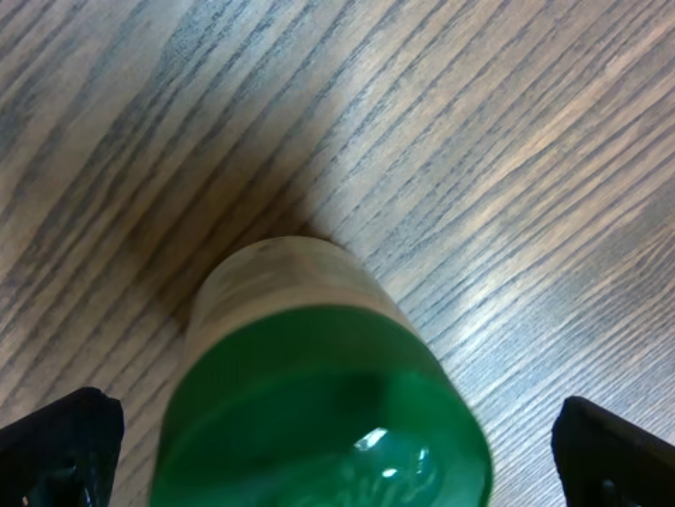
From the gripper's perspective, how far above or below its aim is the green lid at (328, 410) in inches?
Up by 0.6 inches
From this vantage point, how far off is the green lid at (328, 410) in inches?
About 3.0 inches
